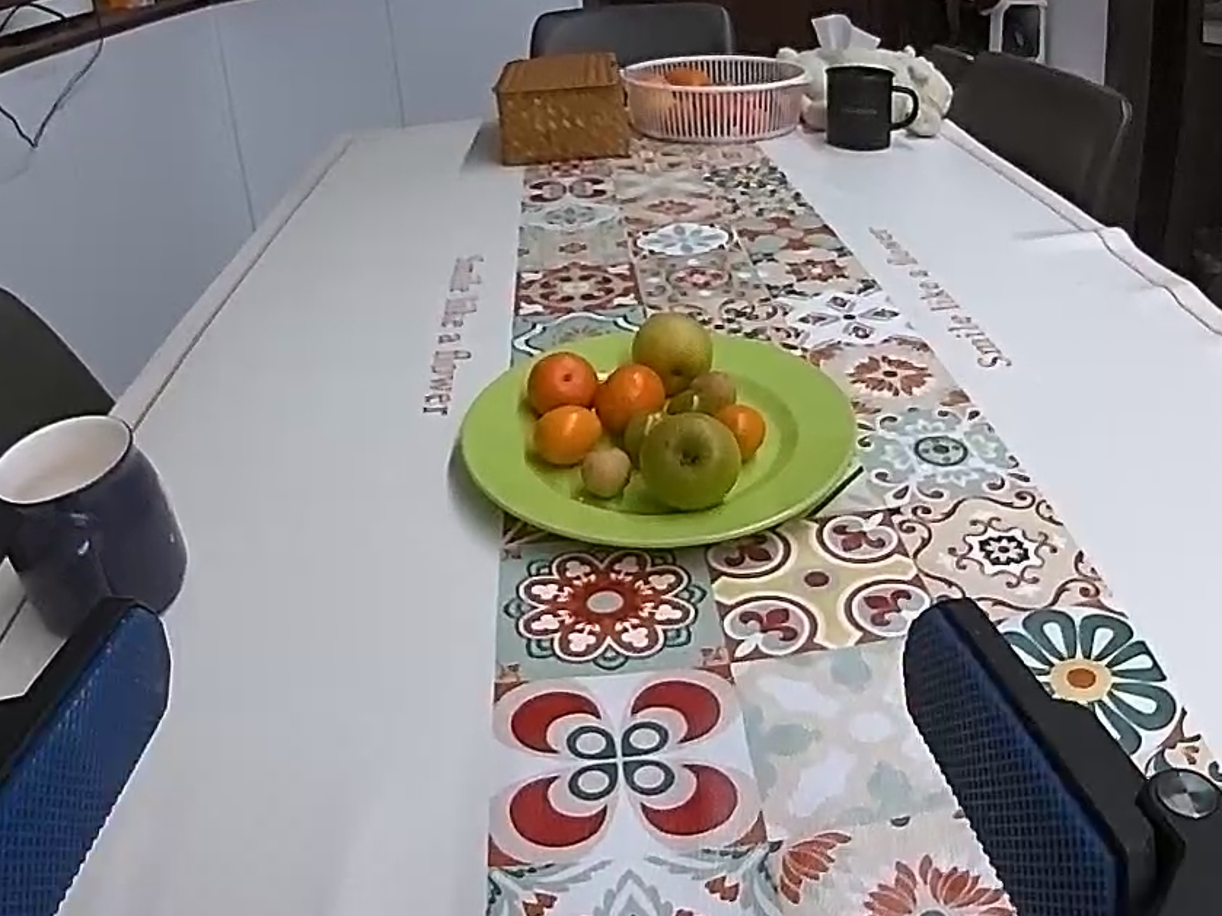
Q: To tow the dark blue glazed ceramic mug toward the nearer side edge of the picture, do you pull it left?
A: yes
Q: To start with the leftmost of the two items in the image, which should the arm pick up, the dark blue glazed ceramic mug or the green apple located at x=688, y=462?
A: the dark blue glazed ceramic mug
